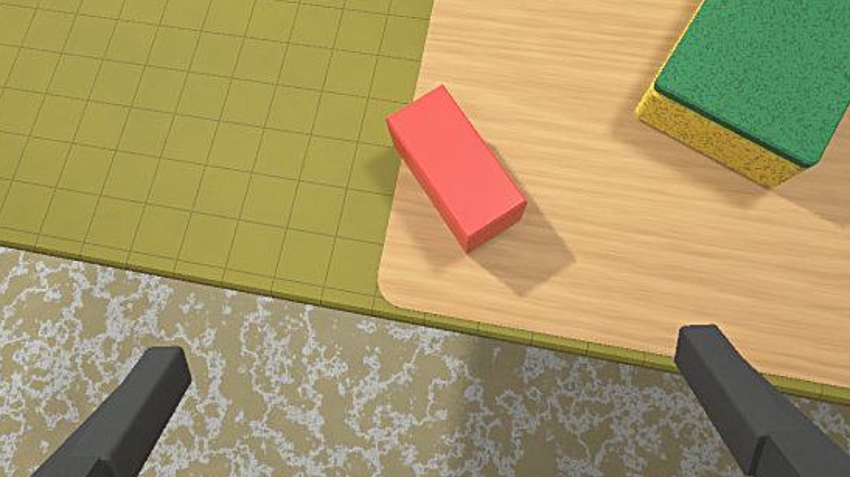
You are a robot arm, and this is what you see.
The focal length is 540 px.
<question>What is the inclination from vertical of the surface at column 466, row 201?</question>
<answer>90°</answer>
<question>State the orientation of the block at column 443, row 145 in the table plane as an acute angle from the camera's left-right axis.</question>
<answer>58°</answer>
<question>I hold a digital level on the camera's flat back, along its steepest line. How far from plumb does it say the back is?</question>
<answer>77°</answer>
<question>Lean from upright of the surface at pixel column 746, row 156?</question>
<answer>0°</answer>
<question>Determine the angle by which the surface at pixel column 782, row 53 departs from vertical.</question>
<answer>90°</answer>
